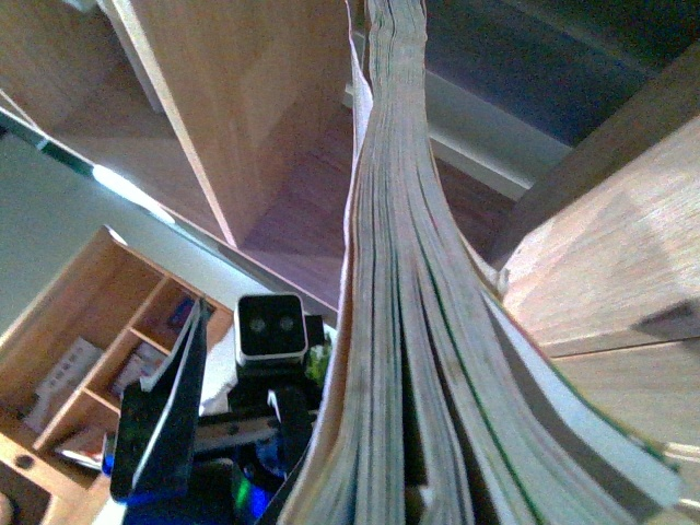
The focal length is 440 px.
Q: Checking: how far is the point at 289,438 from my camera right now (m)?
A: 0.211m from the camera.
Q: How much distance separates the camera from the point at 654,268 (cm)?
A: I'd estimate 26.9cm.
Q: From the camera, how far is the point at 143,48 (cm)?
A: 24.8cm, roughly.
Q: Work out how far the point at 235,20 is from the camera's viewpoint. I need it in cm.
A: About 31.0cm.
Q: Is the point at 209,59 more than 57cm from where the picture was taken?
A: no
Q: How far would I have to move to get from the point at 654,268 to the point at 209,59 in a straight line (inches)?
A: approx 12.8in
